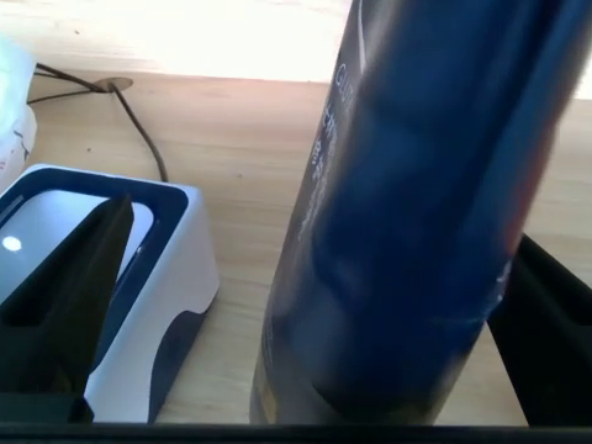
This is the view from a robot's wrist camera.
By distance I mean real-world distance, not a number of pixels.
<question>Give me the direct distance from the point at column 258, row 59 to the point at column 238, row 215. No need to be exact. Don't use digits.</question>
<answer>Nine inches.</answer>
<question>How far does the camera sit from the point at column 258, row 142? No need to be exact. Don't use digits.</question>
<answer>Fourteen inches.</answer>
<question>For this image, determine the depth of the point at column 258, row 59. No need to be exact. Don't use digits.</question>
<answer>Seventeen inches.</answer>
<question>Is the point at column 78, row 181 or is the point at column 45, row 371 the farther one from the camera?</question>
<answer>The point at column 78, row 181.</answer>
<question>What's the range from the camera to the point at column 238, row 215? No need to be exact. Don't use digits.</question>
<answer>Eleven inches.</answer>
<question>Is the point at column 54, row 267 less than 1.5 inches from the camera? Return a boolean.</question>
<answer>False</answer>
